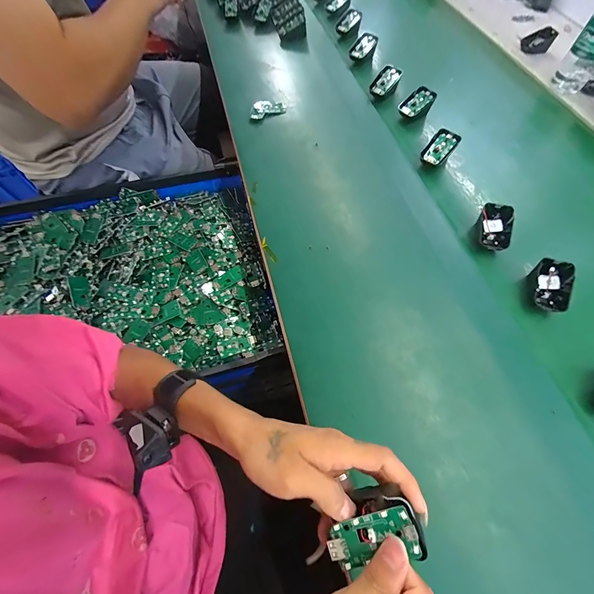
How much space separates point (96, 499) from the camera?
1.078 ft

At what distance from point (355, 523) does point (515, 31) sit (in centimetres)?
118.5

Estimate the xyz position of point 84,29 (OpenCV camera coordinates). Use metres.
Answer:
(-0.303, -0.384, 0.440)

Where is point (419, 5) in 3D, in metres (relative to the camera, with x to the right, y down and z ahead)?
(0.453, -1.070, 1.090)

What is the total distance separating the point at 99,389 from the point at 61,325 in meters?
0.07

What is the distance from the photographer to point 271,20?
0.79 meters

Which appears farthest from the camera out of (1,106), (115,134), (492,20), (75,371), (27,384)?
(492,20)

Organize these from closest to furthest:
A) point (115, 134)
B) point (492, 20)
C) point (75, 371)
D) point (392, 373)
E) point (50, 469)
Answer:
point (50, 469), point (75, 371), point (392, 373), point (115, 134), point (492, 20)

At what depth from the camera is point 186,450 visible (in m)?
0.46

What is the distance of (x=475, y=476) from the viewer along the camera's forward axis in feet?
1.02

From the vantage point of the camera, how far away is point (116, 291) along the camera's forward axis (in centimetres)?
54.8

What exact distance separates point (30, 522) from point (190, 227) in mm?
503

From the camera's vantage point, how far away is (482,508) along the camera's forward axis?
0.991ft

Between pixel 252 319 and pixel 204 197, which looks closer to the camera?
pixel 252 319

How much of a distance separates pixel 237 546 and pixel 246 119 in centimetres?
78.6

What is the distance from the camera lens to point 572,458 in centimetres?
31.2

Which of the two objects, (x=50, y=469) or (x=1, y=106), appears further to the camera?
(x=1, y=106)

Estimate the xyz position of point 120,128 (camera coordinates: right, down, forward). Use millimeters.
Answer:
(-380, -365, 660)

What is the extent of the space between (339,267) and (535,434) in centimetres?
30.8

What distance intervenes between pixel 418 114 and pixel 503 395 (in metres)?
0.54

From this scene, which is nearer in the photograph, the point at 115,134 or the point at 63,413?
the point at 63,413

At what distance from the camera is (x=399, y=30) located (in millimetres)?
1219

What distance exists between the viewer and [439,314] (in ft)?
1.35
